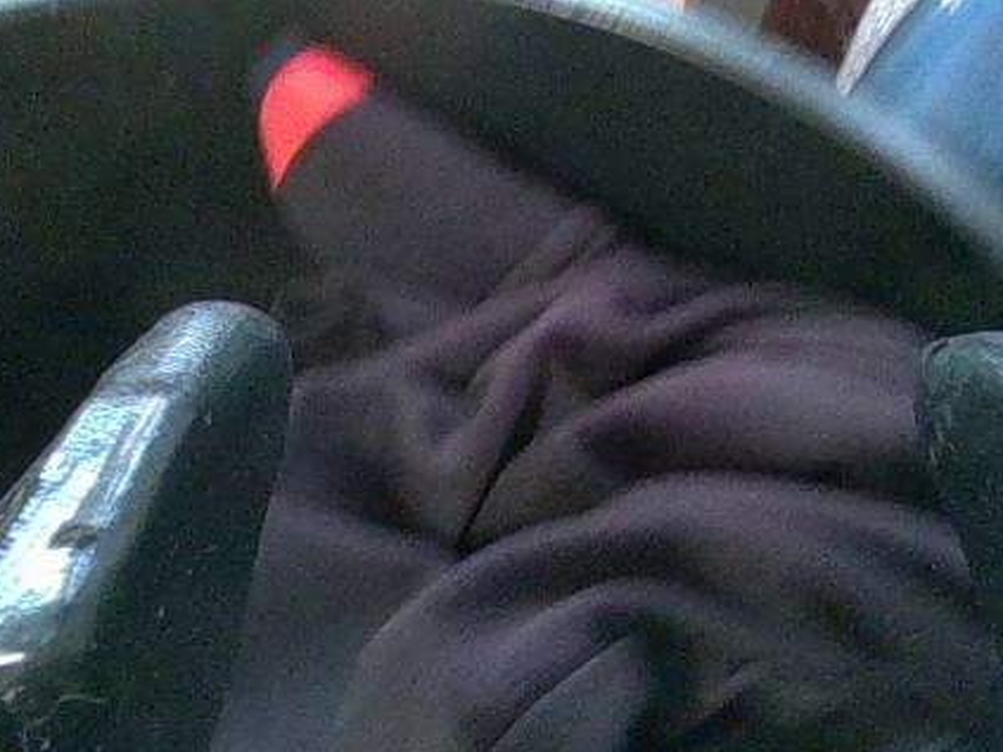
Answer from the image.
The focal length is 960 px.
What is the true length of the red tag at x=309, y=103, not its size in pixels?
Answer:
2.9 cm
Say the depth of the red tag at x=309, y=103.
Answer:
22.0 cm
